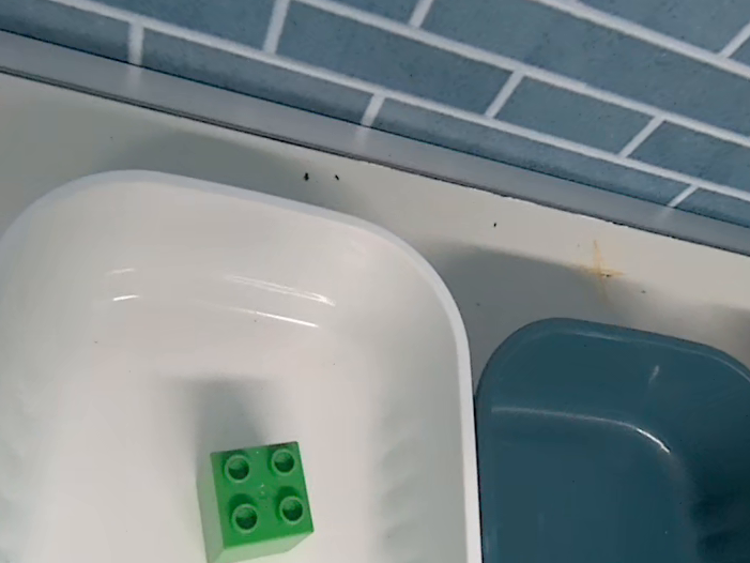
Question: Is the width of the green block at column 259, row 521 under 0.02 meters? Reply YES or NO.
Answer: NO

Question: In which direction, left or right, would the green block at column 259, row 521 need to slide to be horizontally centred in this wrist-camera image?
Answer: right

